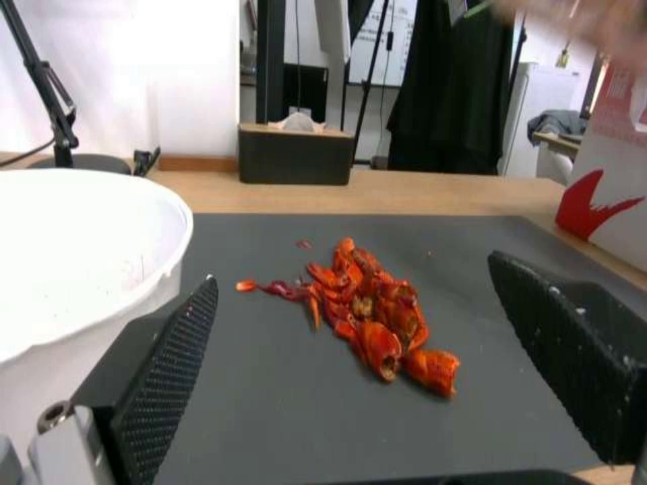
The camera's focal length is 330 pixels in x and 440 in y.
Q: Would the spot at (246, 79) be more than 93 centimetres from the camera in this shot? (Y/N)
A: Y
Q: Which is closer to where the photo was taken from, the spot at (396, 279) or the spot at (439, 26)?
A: the spot at (396, 279)
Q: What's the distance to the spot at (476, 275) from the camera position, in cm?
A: approx. 44.4 centimetres
